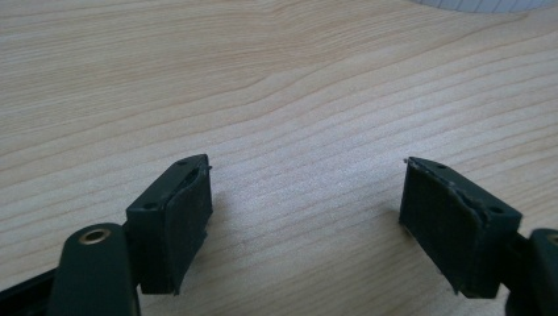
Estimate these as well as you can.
Q1. Estimate the distance that separates the spot at pixel (111,55) and the spot at pixel (86,166). I need it in mm.
A1. About 65 millimeters.

Q2. Give me the depth of the spot at pixel (457,200). I need it in mm.
A2. About 70 millimeters.

Q3. Which is further into the scene, the spot at pixel (377,92) or the spot at pixel (67,179)?
A3. The spot at pixel (377,92).

